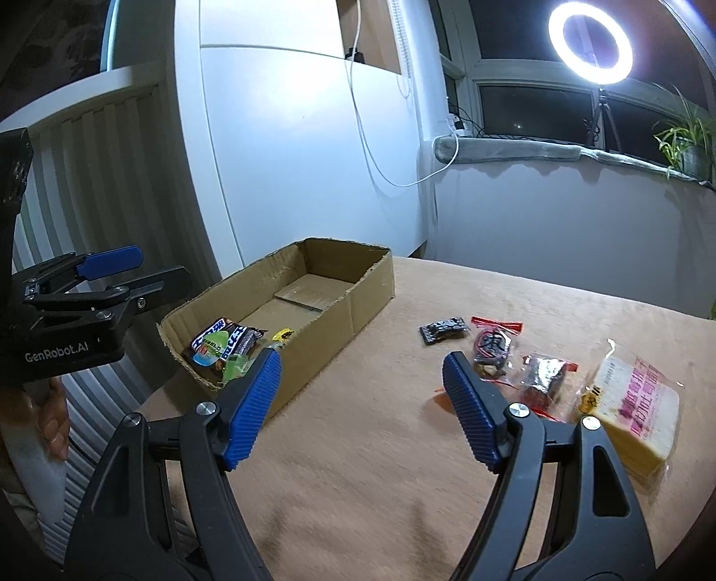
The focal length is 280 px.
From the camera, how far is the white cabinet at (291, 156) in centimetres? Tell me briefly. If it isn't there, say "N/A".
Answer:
Maybe 39.3 cm.
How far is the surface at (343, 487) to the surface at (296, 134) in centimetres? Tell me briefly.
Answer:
About 45.6 cm.
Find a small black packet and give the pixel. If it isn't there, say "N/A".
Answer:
(443, 330)
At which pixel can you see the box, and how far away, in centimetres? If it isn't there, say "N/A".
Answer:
(358, 309), 29.0 cm
